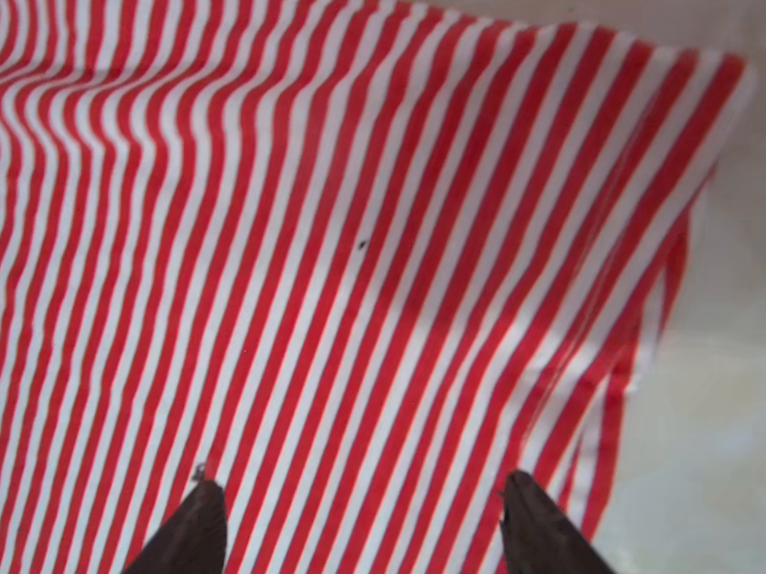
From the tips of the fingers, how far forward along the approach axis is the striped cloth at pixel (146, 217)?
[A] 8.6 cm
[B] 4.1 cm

A

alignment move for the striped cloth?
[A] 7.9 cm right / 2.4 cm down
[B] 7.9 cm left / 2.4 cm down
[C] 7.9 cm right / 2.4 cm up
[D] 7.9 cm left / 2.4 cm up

D

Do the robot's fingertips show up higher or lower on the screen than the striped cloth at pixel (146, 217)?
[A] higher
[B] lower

B

